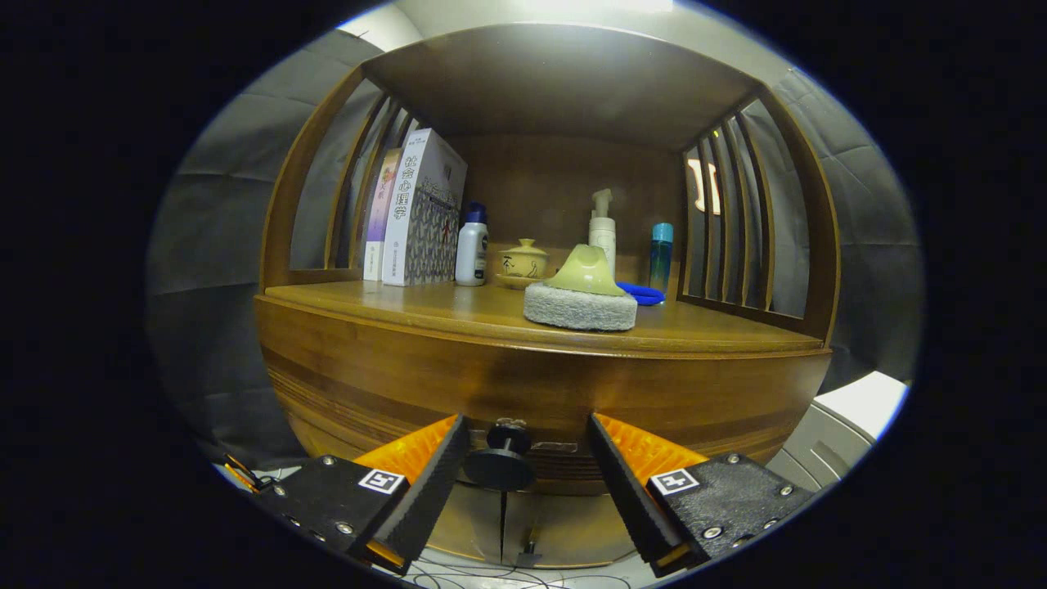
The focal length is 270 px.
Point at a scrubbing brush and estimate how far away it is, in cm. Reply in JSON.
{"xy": [576, 301], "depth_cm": 15.3}
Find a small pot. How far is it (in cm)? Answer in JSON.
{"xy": [521, 260], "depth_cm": 36.4}
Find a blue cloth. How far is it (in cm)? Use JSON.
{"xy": [649, 297], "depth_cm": 31.7}
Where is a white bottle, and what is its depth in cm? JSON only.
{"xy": [470, 264], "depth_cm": 35.9}
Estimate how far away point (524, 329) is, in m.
0.14
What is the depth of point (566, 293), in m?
0.16
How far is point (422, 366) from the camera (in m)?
0.14
